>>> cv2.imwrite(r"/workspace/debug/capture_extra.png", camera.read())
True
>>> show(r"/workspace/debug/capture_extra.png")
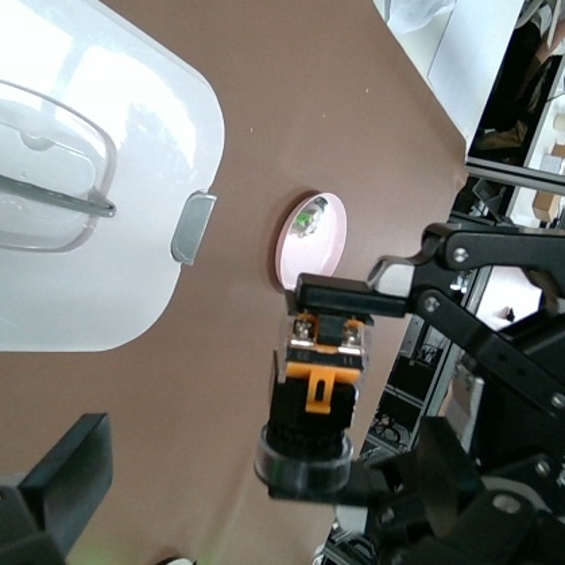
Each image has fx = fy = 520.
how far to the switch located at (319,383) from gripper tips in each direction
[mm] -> right 18, up 15 and forward 14
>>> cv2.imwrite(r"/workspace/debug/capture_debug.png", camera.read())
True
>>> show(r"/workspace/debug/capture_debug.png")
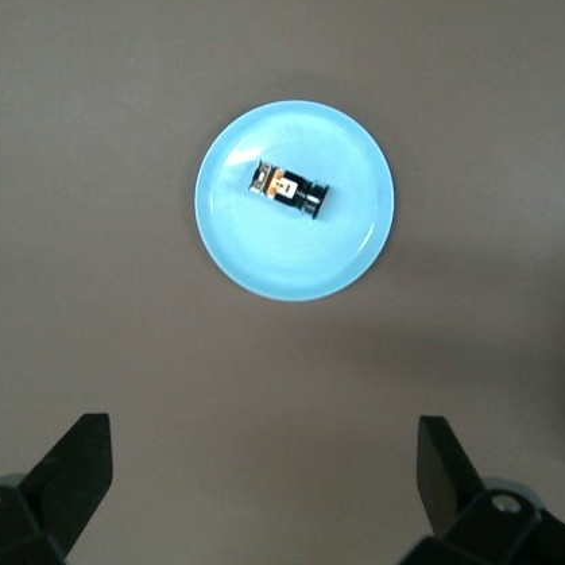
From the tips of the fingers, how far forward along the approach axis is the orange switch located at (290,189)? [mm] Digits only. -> 316
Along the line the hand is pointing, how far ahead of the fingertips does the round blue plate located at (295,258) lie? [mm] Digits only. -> 343
